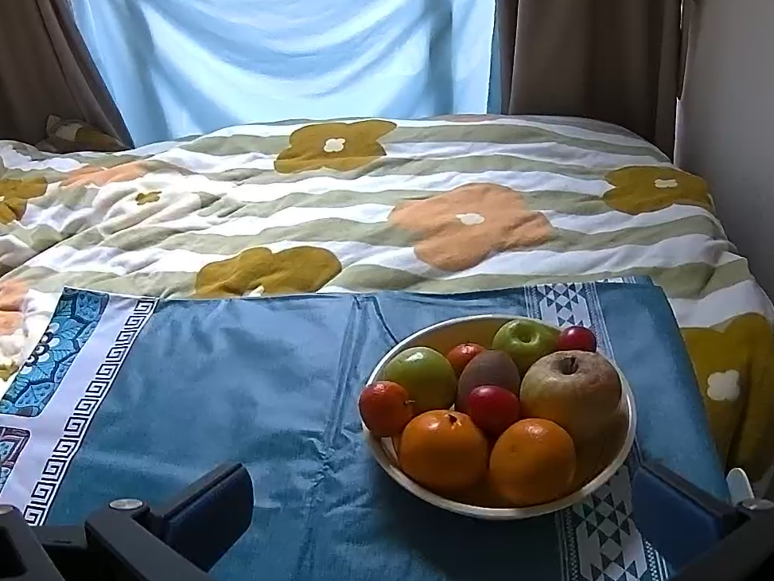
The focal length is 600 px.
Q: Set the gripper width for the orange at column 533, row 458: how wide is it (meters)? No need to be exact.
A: 0.05 meters.
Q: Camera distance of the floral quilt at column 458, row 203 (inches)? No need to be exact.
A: 43 inches.
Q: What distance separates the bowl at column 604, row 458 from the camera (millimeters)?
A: 383 millimeters.
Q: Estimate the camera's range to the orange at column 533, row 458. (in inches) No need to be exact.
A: 14 inches.
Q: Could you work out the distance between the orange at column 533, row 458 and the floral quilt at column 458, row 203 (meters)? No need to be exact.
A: 0.81 meters.
